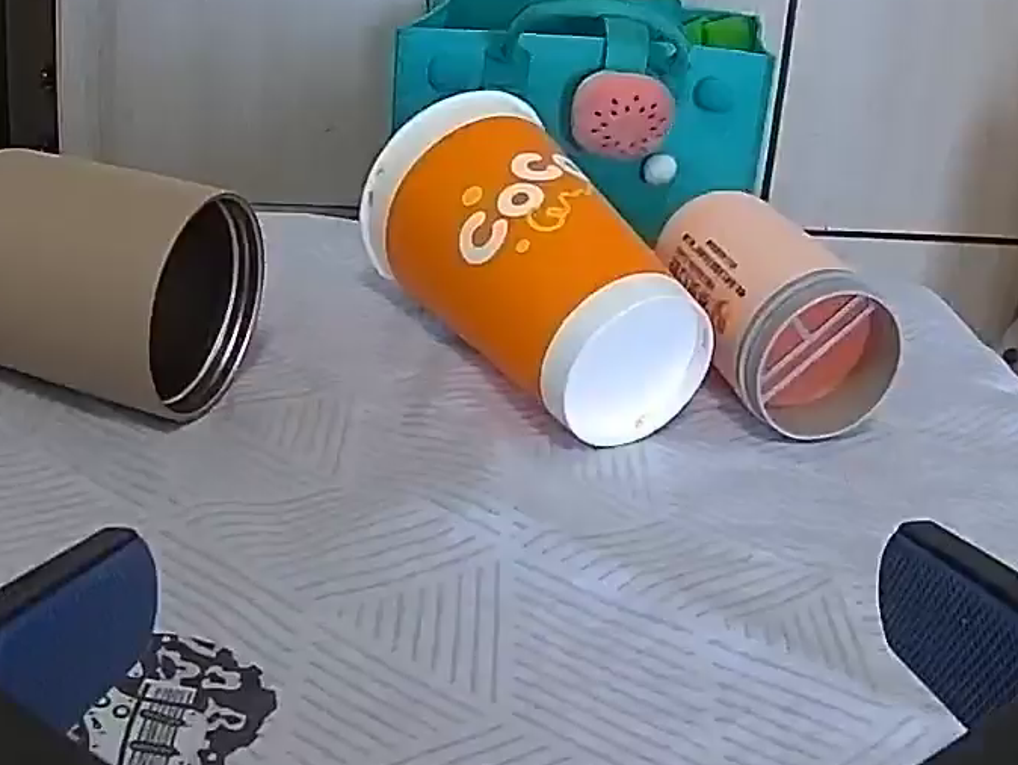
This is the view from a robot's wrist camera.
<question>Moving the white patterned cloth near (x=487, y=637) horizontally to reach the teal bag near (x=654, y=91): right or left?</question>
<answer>Right.</answer>
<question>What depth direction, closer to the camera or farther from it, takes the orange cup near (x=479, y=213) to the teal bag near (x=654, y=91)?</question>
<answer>Farther.</answer>
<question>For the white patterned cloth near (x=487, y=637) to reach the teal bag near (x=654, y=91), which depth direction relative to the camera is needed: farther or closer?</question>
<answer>Farther.</answer>
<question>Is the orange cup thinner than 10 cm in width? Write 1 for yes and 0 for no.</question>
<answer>1</answer>
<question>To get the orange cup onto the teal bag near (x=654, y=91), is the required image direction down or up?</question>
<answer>Up.</answer>
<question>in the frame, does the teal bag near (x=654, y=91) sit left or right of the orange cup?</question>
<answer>Right.</answer>
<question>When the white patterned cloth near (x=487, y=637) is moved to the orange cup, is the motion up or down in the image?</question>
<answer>Up.</answer>
